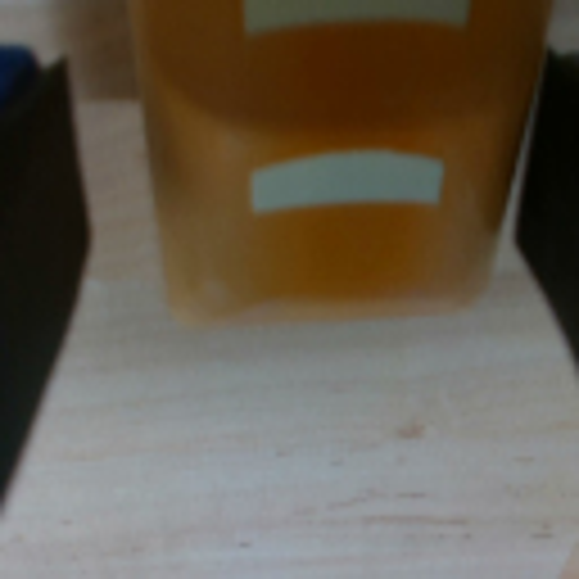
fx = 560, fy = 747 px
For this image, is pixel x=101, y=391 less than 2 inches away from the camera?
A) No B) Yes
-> A) No
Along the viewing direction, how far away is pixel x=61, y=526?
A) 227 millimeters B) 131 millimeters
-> B) 131 millimeters
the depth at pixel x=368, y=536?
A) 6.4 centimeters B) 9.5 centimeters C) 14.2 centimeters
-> C) 14.2 centimeters
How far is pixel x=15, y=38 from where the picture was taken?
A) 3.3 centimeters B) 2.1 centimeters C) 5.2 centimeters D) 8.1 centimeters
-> D) 8.1 centimeters
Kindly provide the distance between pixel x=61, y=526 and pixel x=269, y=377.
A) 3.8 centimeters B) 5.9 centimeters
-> B) 5.9 centimeters
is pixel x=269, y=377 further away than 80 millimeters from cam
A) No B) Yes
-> B) Yes
